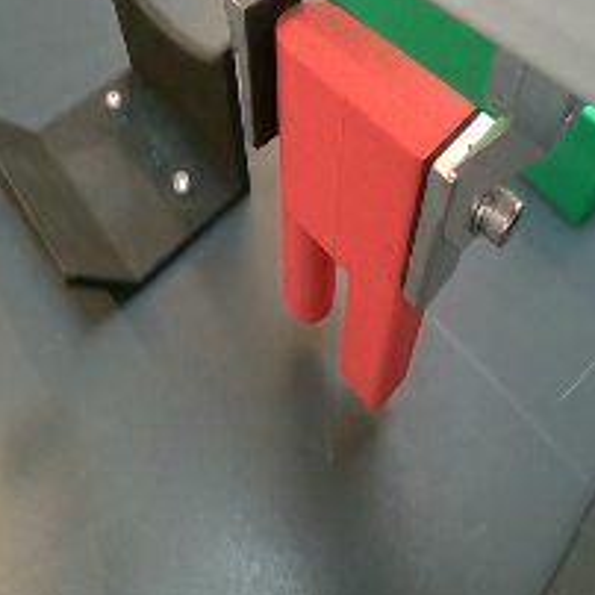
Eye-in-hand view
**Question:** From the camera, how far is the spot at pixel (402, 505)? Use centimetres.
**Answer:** Looks like 19.9 cm.

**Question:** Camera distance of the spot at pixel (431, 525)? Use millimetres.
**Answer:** Looks like 195 mm.

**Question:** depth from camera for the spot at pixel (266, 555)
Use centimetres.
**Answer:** Somewhere near 19.2 cm.

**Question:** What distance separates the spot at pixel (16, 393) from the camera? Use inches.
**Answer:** 8.9 in, roughly.

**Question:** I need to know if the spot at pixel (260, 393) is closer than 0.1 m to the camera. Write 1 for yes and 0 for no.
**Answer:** 0

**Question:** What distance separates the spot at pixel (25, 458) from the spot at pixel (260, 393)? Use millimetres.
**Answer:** They're about 108 mm apart.

